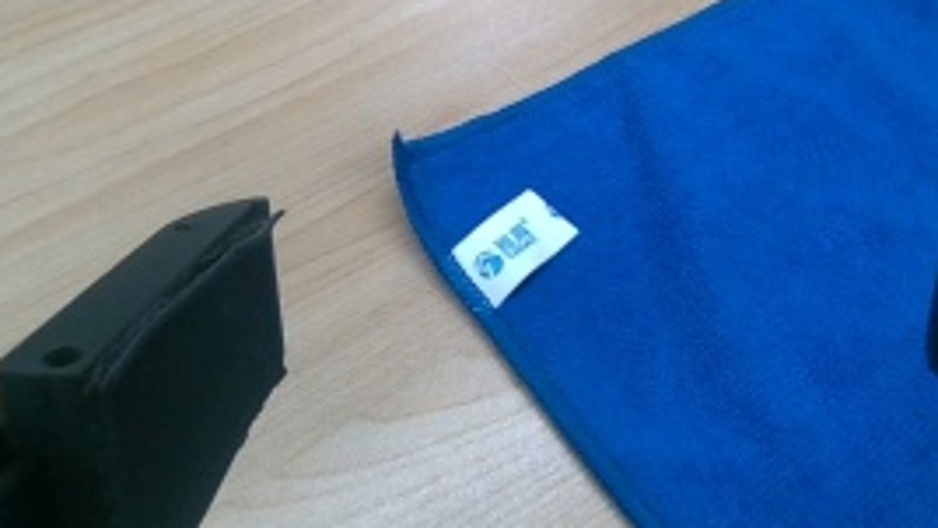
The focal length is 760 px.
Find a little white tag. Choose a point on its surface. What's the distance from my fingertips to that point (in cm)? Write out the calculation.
Where the fingertips would meet: at (591, 232), depth ~ 11.2 cm
Little white tag: at (523, 232), depth ~ 22.1 cm
Ahead = object depth - fingertip depth = 22.1 - 11.2 = 10.9 cm
Right of the fingertips ~ -0.9 cm
Down from the fingertips ~ 0.7 cm
Straight-line distance = sqrt(ahead**2 + right**2 + down**2) = sqrt(10.9**2 + (-0.9)**2 + 0.7**2) = 11.0 cm
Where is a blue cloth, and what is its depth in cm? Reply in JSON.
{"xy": [925, 71], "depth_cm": 27.3}
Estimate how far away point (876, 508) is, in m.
0.185
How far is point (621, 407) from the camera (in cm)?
19.5
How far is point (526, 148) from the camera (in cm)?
23.9
